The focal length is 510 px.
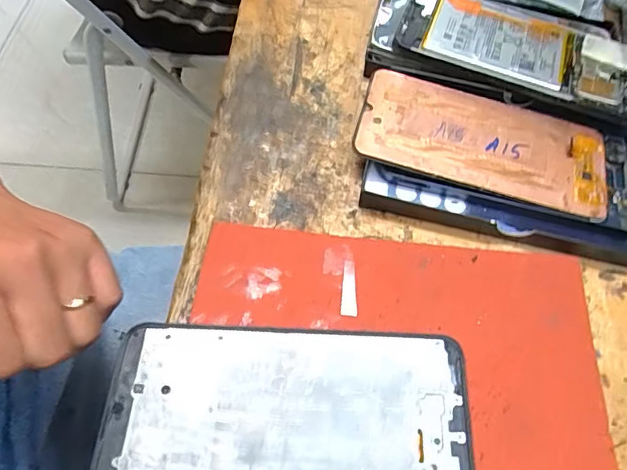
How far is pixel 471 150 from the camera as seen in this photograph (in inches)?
11.65

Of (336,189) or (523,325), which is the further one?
(336,189)

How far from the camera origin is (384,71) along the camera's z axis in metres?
0.318

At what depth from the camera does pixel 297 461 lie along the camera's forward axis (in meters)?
0.224

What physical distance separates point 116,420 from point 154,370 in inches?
0.94

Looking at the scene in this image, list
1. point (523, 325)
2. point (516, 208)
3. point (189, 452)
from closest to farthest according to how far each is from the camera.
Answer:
point (189, 452), point (523, 325), point (516, 208)

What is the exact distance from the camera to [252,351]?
0.796ft

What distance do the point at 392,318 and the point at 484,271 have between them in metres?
0.059

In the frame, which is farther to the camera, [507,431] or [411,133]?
[411,133]

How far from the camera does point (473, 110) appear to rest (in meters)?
0.309

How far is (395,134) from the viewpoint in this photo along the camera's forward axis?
11.74 inches

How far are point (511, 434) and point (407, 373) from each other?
5.5 centimetres

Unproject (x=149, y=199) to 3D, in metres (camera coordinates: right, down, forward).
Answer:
(-0.347, -0.078, 1.118)

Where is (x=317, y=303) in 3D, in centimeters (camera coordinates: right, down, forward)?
(0.3, 3.5, 26.2)

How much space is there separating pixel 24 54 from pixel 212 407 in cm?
130.6

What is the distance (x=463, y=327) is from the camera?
0.258 metres

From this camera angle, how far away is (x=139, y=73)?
118.7 centimetres

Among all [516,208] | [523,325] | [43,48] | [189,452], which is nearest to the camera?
[189,452]

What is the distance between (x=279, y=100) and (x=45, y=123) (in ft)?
3.479

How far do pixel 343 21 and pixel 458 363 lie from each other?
0.845 feet

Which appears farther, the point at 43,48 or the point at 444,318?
the point at 43,48

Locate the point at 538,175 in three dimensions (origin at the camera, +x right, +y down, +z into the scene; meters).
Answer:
(0.133, -0.035, 0.290)

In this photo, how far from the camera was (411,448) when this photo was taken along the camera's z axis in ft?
0.743
